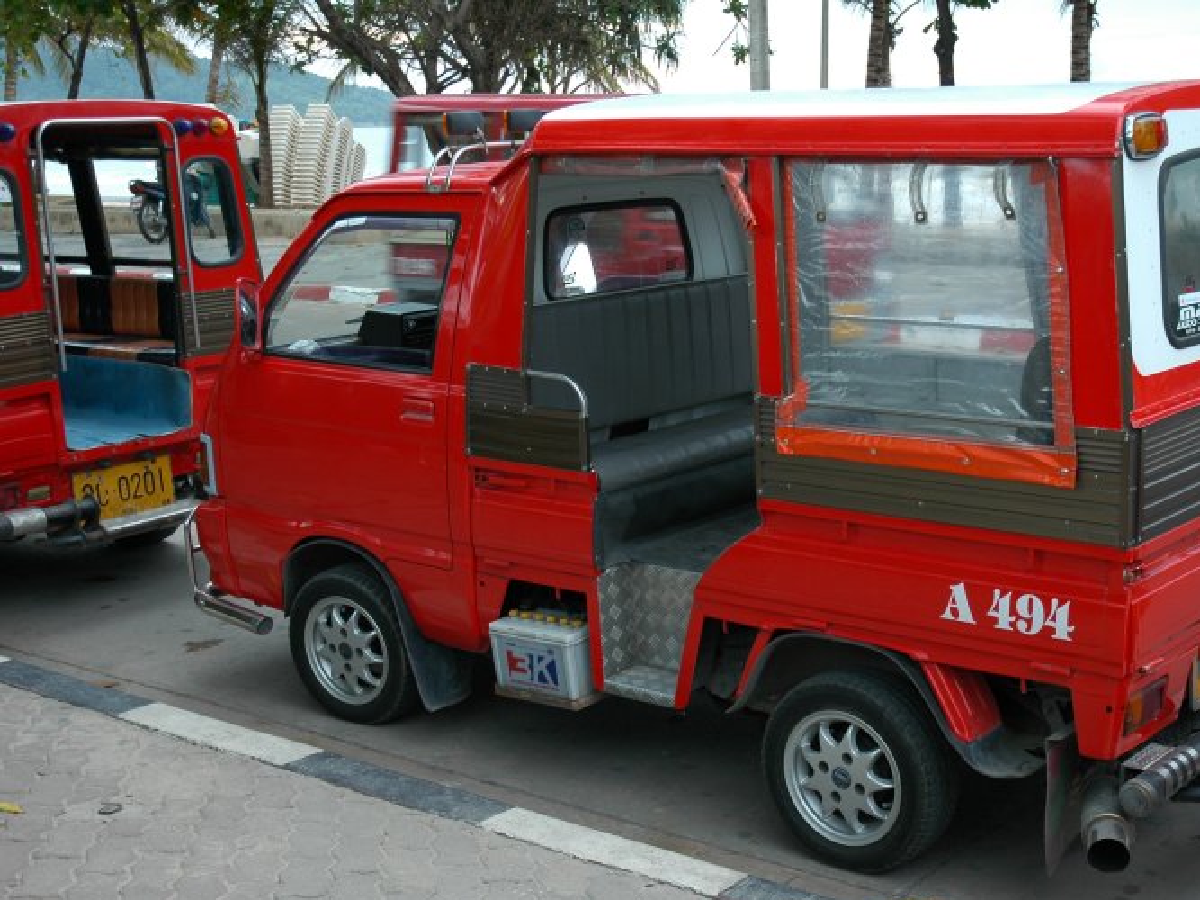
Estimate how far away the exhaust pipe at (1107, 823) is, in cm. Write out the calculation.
Endpoints: (1107, 772), (1106, 873)
True size ≈ 23.3 cm
Apparent size = √((1107 − 1106)² + (873 − 772)²) = 101 px
Focal length ≈ 1720 px
Distance = focal length × true size ÷ apparent size = 1720 × 23.3 ÷ 101 = 396.8 cm
